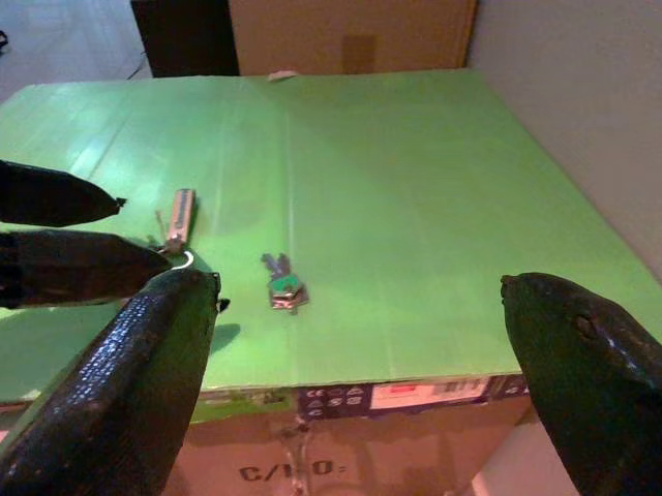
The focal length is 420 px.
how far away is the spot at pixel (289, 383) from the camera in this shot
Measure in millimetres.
238

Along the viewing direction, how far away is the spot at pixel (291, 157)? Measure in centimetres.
39.7

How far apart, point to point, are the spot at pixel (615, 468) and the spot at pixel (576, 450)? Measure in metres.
0.010

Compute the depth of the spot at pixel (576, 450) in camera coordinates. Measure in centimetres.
7.4

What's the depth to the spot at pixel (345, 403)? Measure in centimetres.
26.1

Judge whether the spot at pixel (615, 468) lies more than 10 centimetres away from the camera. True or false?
False

